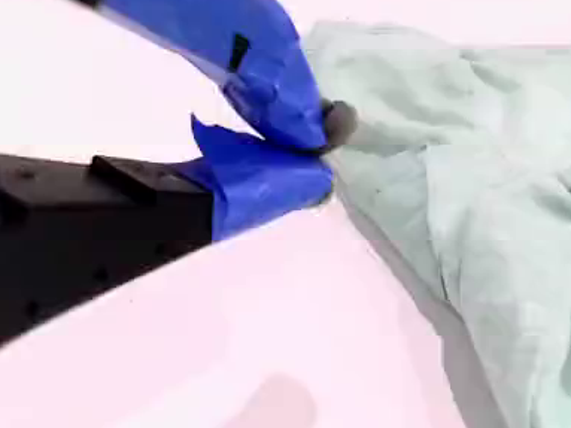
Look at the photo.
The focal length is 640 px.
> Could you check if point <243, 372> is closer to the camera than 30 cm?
Yes.
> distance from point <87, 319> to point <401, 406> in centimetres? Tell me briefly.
Close to 9.3 cm.
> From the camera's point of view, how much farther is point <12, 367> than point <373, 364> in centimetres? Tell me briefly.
Estimated 3.1 cm.
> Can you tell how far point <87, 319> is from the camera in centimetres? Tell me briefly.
Roughly 18.8 cm from the viewpoint.
